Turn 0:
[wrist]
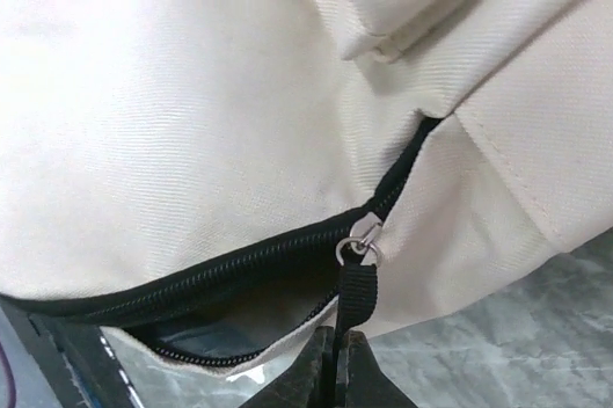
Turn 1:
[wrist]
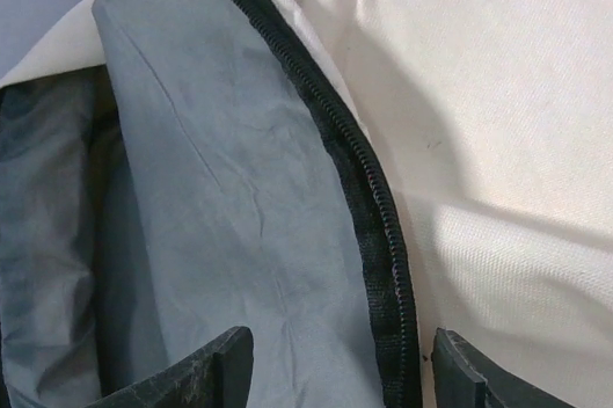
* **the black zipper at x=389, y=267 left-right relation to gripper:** Right.
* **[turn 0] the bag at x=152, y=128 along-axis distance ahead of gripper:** 0.052 metres.
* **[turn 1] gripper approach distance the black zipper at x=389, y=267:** 0.013 metres.
